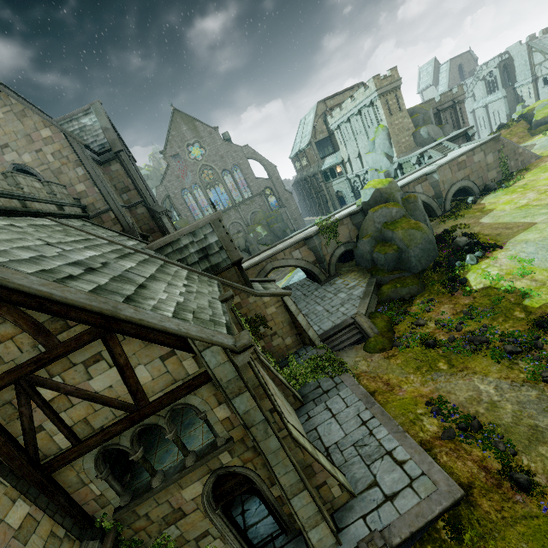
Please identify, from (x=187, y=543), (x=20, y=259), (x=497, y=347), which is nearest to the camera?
(x=20, y=259)

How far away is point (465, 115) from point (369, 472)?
2085 inches

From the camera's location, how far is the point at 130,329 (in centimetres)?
653

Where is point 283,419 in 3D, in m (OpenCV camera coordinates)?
(0.28, 4.19, 7.91)

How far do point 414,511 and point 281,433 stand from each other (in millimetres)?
4595

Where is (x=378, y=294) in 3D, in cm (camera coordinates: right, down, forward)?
(835, 160, 2181)

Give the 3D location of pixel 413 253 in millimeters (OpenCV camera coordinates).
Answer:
(10578, -1585, 20703)

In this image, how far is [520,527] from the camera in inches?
302

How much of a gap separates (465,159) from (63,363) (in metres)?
36.1

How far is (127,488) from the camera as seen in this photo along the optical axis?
833cm

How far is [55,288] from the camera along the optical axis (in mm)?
6180

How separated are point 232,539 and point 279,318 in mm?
10743

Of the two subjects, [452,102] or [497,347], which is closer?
[497,347]

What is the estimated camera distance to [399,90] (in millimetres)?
36906

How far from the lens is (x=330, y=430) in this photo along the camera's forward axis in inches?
463

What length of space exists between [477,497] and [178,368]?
32.0 ft

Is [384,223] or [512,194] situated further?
[512,194]

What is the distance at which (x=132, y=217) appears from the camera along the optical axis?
21969mm

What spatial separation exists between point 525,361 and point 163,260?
17.9 meters

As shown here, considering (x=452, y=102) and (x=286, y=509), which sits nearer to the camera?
(x=286, y=509)

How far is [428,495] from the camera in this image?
8.30 m

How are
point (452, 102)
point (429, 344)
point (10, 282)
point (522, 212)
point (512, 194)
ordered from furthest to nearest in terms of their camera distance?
1. point (452, 102)
2. point (512, 194)
3. point (522, 212)
4. point (429, 344)
5. point (10, 282)

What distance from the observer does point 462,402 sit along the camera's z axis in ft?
37.9
